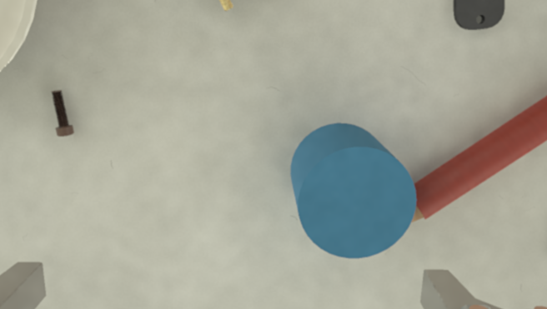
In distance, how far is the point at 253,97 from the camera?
0.772 ft

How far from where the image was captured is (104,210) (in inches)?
9.75

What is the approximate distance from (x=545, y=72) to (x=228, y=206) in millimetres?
167

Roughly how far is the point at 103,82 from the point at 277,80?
81mm

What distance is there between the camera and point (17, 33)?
0.194 meters

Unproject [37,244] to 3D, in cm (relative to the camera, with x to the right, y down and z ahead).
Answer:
(-12.0, 4.6, 25.1)

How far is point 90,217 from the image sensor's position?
0.815 feet

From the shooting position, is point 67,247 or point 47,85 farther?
point 67,247

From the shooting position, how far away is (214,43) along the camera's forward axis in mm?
228

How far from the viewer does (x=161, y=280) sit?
259 millimetres

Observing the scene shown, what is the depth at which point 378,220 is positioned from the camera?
20.2 centimetres

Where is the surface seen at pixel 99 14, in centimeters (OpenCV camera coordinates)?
(-7.9, -6.3, 22.3)

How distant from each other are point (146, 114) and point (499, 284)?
20.5 centimetres

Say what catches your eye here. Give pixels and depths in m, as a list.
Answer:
- bolt (61, 115): 0.229 m
- marker (513, 140): 0.227 m
- cylinder (351, 191): 0.198 m

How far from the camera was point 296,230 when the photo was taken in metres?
0.254

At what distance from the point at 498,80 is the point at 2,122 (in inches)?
9.37
